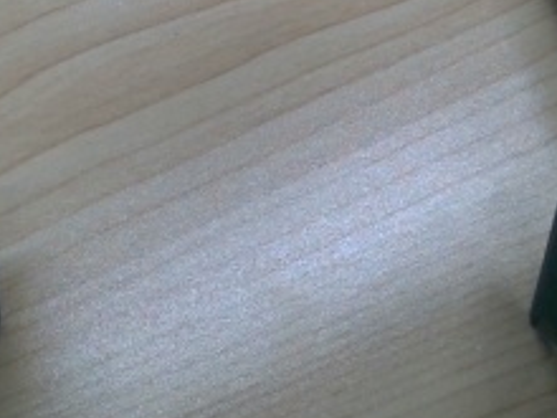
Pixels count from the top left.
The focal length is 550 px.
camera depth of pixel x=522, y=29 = 13cm.
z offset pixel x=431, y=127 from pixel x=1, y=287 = 2cm.
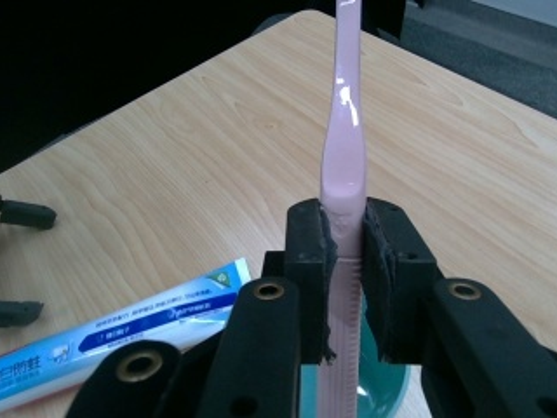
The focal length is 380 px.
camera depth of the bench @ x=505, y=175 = 32cm.
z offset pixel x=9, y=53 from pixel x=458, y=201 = 22cm.
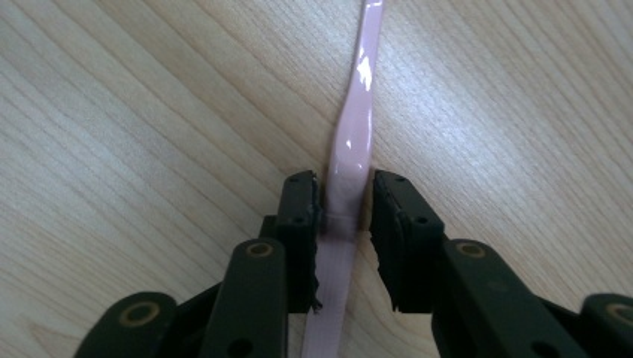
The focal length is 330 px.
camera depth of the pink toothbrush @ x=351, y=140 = 10cm.
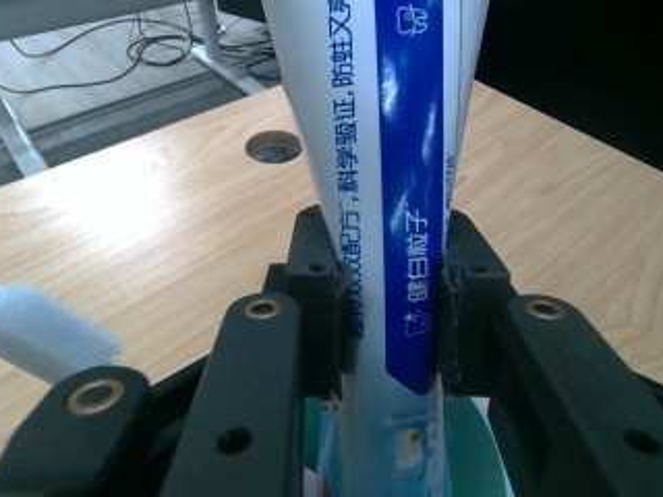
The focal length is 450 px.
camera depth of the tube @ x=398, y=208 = 8cm.
